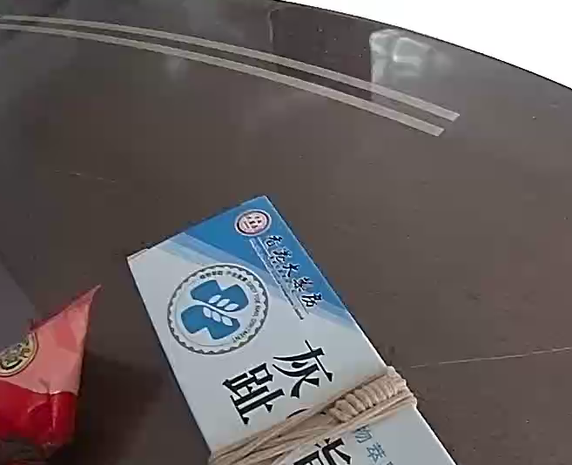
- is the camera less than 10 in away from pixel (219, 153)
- Yes.
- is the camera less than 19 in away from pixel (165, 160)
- Yes.
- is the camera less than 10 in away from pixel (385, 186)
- Yes.
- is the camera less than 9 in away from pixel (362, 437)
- Yes.
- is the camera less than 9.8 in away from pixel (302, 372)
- Yes.
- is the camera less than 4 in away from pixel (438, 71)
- No.
